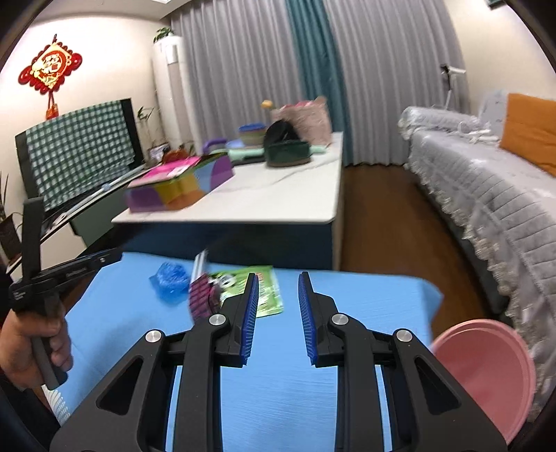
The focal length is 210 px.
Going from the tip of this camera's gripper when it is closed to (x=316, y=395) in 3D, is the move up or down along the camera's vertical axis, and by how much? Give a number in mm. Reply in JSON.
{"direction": "down", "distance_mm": 140}

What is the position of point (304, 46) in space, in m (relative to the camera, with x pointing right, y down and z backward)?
(0.254, -1.709, -1.445)

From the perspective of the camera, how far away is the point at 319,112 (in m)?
0.73

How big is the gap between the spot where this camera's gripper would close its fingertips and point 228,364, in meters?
0.07

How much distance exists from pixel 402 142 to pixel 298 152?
171.4 centimetres

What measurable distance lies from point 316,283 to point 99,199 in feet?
4.81

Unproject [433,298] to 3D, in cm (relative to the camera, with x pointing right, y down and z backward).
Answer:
(30.1, 13.6, -31.6)

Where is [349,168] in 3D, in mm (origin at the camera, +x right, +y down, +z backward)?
(684, -568, -1898)

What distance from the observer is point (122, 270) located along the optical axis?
43.4 centimetres

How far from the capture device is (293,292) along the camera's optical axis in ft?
1.02

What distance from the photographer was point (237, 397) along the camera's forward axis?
0.591 feet

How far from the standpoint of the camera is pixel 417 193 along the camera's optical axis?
1238 mm

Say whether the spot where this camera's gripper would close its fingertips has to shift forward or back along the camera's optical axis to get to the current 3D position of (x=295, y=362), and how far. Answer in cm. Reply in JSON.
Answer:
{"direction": "forward", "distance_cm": 8.4}

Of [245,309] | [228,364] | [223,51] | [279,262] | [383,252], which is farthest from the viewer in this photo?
[223,51]

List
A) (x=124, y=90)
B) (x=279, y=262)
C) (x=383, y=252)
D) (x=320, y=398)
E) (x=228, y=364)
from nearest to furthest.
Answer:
(x=228, y=364) < (x=320, y=398) < (x=279, y=262) < (x=383, y=252) < (x=124, y=90)

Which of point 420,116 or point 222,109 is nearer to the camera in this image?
point 420,116

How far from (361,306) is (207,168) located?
432 mm

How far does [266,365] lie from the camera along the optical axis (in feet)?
0.71

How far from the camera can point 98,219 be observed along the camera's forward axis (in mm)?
1034

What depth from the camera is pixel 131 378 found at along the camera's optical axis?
0.144ft

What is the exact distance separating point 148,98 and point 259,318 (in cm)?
225.7

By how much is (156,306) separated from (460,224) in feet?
3.28

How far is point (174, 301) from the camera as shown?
32.8 cm

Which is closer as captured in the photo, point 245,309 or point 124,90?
point 245,309

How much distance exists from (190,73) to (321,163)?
7.076 ft

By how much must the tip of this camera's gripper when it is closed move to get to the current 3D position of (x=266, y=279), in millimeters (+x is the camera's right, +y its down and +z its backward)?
(-20, 44, -206)
